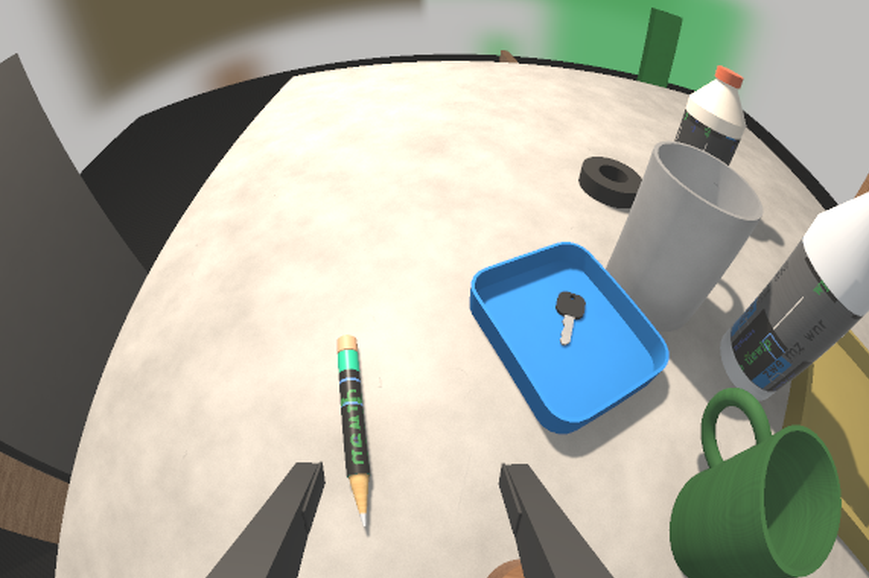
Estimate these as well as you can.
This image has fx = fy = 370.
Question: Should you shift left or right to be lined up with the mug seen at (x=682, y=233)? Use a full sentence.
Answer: From the hand's current position, the mug seen at (x=682, y=233) is to the right.

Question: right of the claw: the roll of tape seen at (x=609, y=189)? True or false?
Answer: true

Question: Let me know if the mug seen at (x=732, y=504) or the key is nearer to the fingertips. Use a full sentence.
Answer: The hand is nearer to either the mug seen at (x=732, y=504) or the key, and that one is the mug.

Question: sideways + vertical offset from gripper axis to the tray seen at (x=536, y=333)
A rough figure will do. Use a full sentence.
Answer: Aligning the claw with the tray seen at (x=536, y=333) in the end effector's frame takes 8 cm right and 0 cm up.

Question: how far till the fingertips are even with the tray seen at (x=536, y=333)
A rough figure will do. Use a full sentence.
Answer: The gripper's remaining advance to be level with the tray seen at (x=536, y=333) is 14 cm.

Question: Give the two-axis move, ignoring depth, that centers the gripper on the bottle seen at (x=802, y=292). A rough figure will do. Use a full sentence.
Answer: Before approaching the bottle seen at (x=802, y=292), the arm must first move 23 cm right and 5 cm up.

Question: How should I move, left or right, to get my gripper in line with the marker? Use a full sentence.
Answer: For alignment with the marker, the direction of travel is left.

